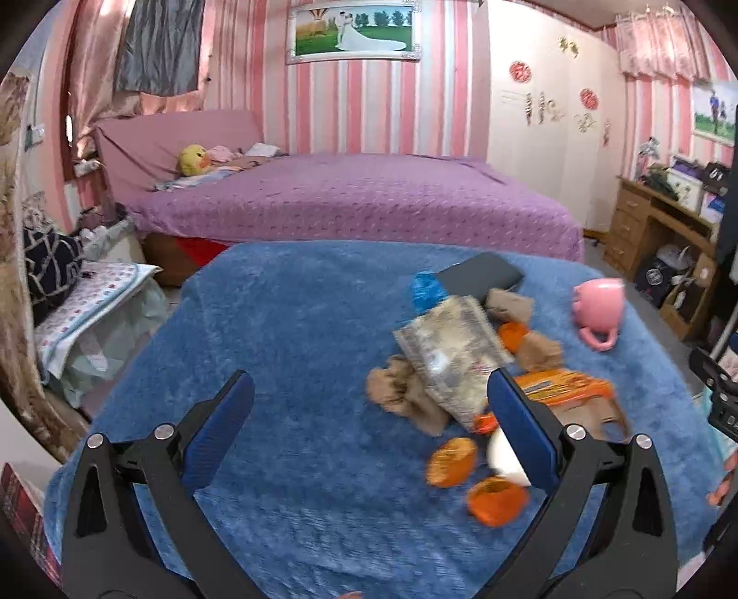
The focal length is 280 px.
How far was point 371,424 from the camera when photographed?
21.7 centimetres

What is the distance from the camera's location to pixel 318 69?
2170 millimetres

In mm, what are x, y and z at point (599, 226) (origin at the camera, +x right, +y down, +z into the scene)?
(2338, -674, 2137)

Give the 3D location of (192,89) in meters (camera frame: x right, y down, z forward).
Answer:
(-1.239, -1.428, 1.316)

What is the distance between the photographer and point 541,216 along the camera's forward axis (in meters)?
0.916

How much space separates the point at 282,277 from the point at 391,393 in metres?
0.249

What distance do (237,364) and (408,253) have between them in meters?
0.303

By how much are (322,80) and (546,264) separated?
9.380ft

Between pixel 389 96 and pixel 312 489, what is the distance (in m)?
2.995

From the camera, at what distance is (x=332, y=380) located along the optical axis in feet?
0.836

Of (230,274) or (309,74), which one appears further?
(309,74)

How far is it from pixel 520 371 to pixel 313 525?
0.782 ft

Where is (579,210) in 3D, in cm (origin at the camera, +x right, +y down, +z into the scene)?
(202.6, -79.5, 211.2)

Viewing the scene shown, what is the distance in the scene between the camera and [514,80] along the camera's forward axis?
1.617 m

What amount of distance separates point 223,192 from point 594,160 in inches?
116.78

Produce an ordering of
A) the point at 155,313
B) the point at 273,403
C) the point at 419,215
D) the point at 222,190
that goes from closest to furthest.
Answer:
the point at 273,403, the point at 155,313, the point at 419,215, the point at 222,190

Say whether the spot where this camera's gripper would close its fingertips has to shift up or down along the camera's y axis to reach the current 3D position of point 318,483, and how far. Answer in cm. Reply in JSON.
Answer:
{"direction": "down", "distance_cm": 10.1}

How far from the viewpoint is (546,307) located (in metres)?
0.351

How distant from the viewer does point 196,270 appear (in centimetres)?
113.8

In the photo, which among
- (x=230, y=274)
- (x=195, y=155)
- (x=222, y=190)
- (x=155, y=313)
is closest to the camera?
(x=230, y=274)

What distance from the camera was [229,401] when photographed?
0.277 feet

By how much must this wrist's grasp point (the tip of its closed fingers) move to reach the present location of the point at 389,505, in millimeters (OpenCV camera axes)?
(15, 111, 25)

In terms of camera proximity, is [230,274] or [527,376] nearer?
[527,376]

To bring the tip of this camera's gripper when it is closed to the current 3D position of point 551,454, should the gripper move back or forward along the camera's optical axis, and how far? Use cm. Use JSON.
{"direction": "back", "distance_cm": 7.3}

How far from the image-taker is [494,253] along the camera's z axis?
1.402 feet

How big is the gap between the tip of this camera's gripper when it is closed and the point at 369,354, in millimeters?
156

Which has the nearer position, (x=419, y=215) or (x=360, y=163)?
(x=419, y=215)
